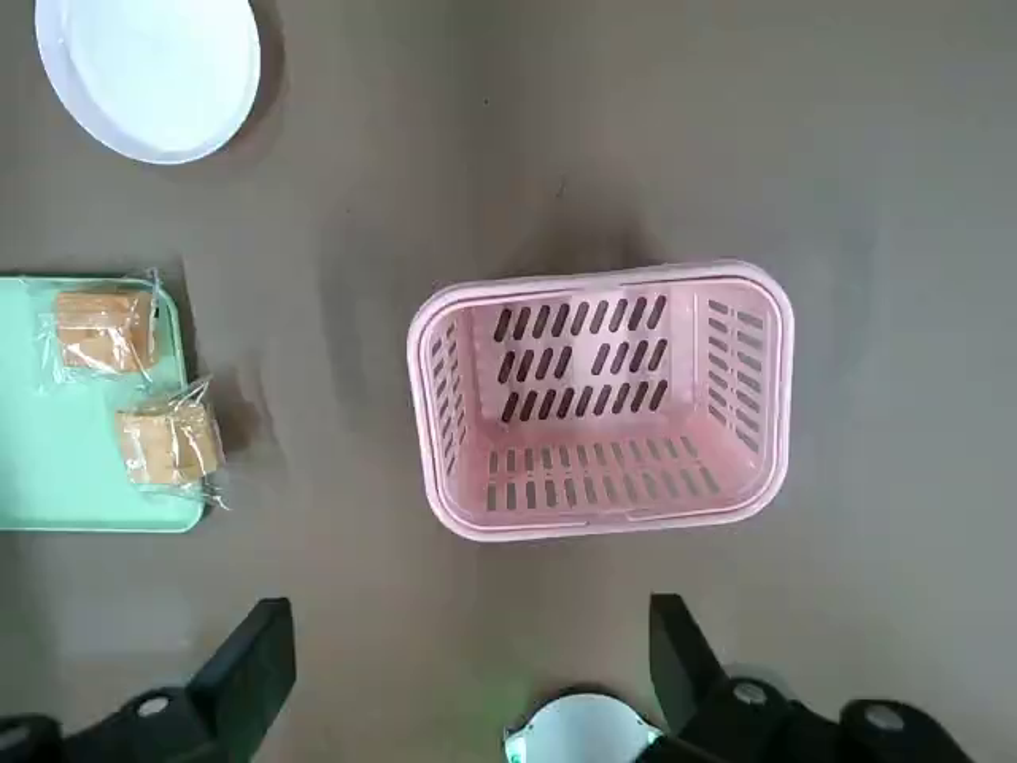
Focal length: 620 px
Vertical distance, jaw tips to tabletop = 44.4 cm
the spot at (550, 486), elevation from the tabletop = 9.5 cm
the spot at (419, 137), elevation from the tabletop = 0.0 cm
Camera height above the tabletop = 57.8 cm
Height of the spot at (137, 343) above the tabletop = 3.7 cm
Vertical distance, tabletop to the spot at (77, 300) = 4.0 cm
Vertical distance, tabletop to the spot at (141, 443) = 5.5 cm
